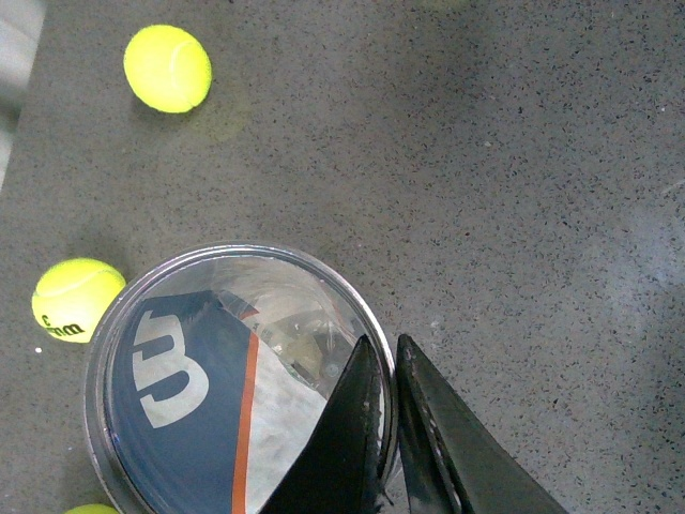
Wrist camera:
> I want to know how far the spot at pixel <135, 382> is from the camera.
About 11.3 cm.
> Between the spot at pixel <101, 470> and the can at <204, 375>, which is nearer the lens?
The spot at pixel <101, 470> is nearer.
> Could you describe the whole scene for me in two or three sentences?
A dark gripper reaches in from the bottom edge and is at the rim of a clear, round container, through which a blue, orange and white surface with a large pale letter can be seen. Yellow-green tennis balls lie around it on a speckled grey floor. A pale surface shows at the upper left edge.
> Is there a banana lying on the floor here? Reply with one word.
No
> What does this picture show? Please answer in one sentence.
It shows a dark gripper at the rim of a clear round container on a speckled grey floor, with bright yellow-green tennis balls nearby.
